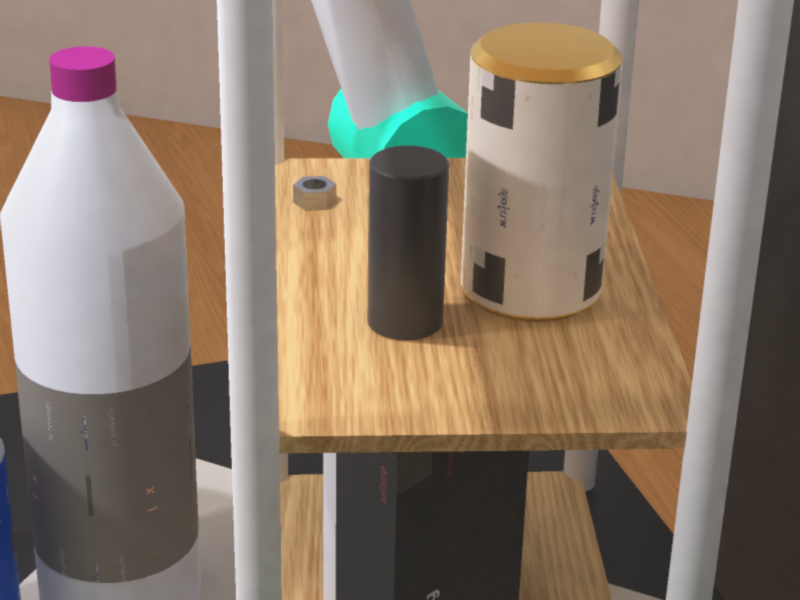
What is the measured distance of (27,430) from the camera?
2.851 ft

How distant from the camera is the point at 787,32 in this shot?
2.026 feet

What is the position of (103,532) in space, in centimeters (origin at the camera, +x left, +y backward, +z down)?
(15.1, -87.6, 11.8)

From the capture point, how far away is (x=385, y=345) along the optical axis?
30.01 inches

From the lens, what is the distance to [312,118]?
3299 millimetres

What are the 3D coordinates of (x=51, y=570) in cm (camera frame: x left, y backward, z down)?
(18.2, -90.1, 14.1)

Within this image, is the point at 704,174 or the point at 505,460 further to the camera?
the point at 704,174

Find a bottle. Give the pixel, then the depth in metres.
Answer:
(102, 349), 0.824 metres

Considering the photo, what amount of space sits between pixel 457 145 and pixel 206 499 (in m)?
0.26

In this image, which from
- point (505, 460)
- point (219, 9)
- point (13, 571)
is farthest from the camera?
point (13, 571)

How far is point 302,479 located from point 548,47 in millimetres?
378

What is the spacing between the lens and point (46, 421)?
2.793ft

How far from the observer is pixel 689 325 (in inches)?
107.31

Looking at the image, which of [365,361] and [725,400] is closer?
[725,400]

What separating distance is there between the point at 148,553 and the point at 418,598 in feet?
0.53

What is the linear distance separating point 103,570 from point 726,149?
1.368 feet

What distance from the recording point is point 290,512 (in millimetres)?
1002

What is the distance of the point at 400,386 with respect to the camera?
73.3 centimetres

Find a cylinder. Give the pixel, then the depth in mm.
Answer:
(407,241), 741 mm
